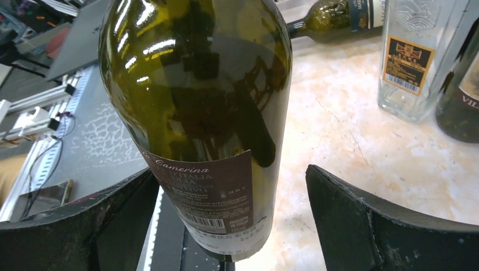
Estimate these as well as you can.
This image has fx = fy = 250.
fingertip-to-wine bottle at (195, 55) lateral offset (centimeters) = left: 0.8
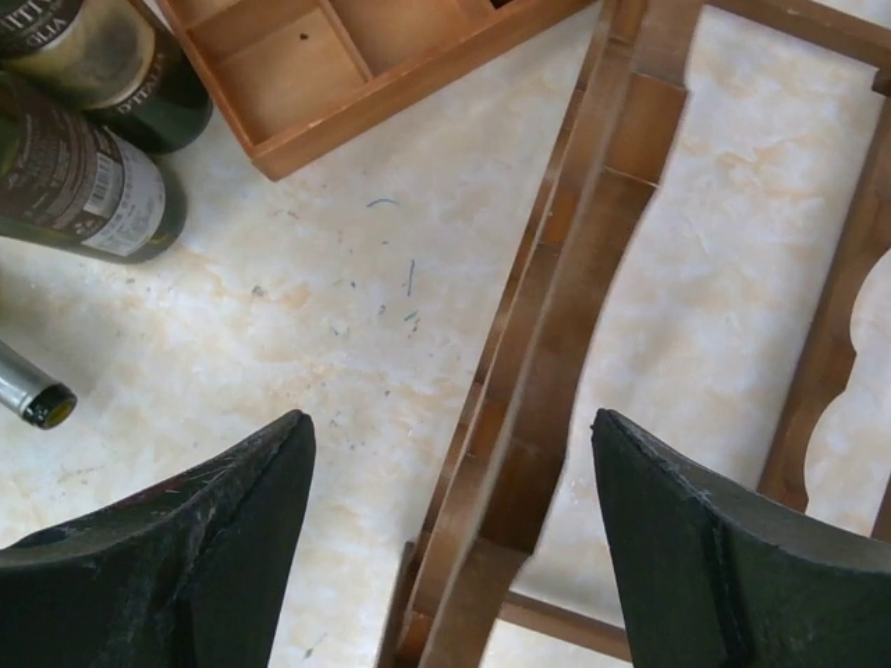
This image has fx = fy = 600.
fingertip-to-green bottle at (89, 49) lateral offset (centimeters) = left: 17.2
